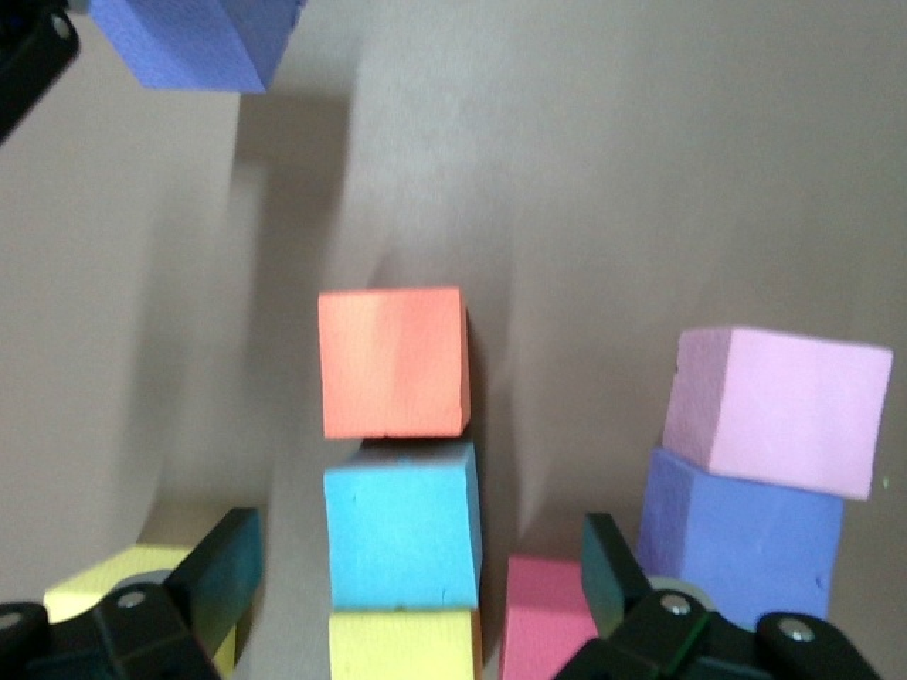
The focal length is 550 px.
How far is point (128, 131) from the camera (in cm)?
30.5
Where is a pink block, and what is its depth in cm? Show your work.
Pixel: (770, 407)
Edges: (763, 481), (788, 334)
Apparent size = √((788 − 763)² + (481 − 334)²) = 149 px
Physical size ≈ 5.9 cm
Depth = focal length × physical size / apparent size = 550 × 5.9 / 149 = 21.8 cm
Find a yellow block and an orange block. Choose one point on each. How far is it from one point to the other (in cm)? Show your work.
Yellow block: pixel (376, 645), depth ≈ 22.4 cm
Orange block: pixel (394, 367), depth ≈ 22.6 cm
Difference across the image ≈ 11.4 cm
Depth difference = 22.6 − 22.4 = 0.2 cm
Total distance = √(difference across the image² + depth difference²) = √(11.4² + 0.2²) = 11.4 cm
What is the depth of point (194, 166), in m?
0.301
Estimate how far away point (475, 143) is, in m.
0.290
